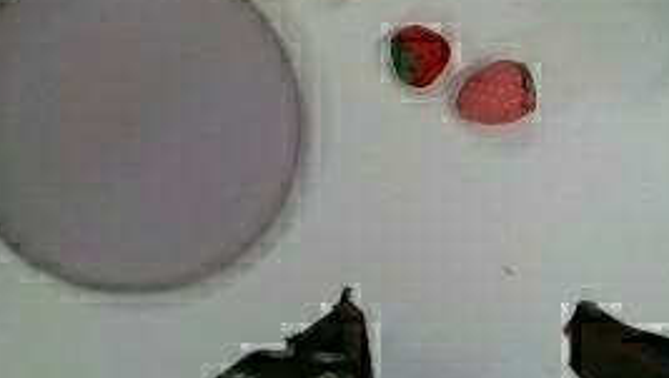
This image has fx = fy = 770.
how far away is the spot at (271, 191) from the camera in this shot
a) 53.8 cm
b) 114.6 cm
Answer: a
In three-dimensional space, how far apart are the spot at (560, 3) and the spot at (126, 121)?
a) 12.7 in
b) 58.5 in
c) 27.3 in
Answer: a
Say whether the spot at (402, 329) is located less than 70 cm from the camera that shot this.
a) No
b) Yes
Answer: b
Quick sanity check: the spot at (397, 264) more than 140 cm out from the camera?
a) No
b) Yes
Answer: a
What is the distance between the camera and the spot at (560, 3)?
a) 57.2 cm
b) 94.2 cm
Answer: a
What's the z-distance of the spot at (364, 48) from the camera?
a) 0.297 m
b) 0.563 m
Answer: b
